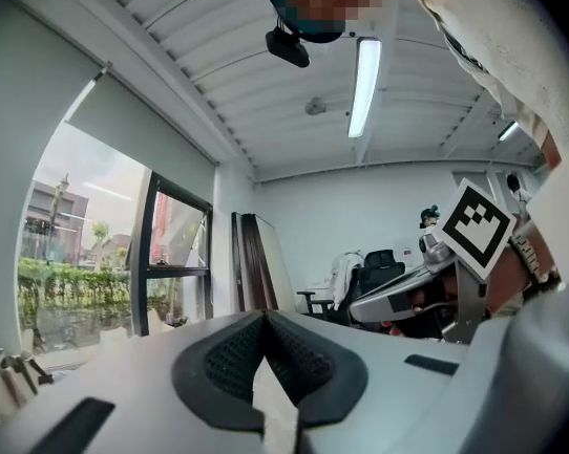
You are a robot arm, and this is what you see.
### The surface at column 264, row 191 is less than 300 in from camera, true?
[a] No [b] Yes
[b] Yes

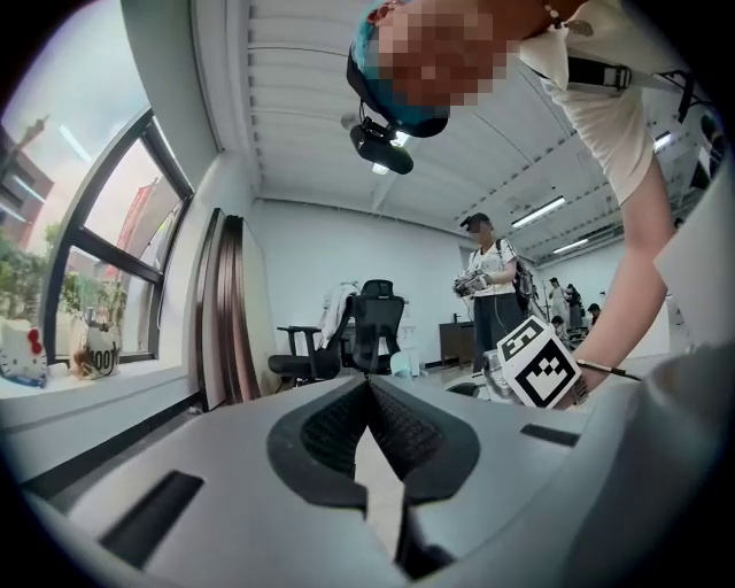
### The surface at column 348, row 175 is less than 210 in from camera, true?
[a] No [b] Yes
[b] Yes

